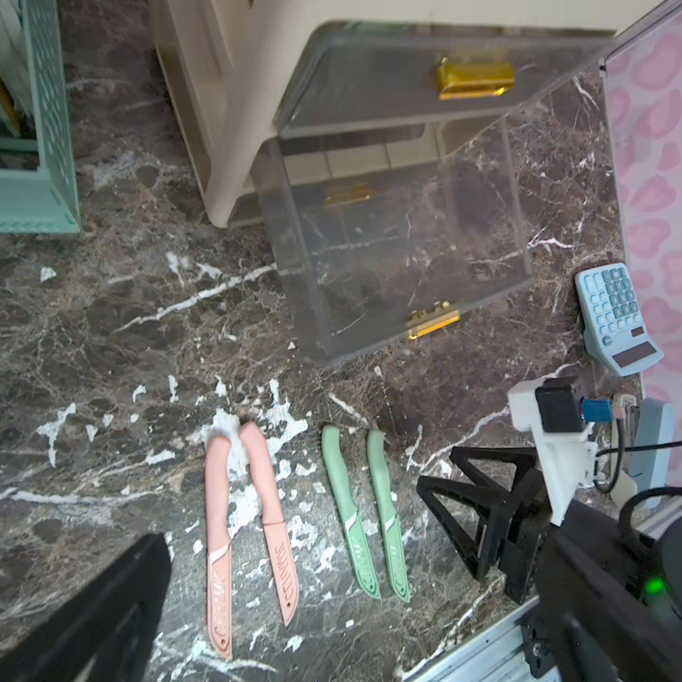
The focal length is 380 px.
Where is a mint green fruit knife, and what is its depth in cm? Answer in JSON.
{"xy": [377, 460], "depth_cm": 38.0}
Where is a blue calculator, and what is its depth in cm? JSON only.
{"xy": [619, 342], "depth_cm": 54.3}
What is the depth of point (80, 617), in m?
0.068
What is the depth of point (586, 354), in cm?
55.3
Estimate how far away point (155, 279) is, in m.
0.307
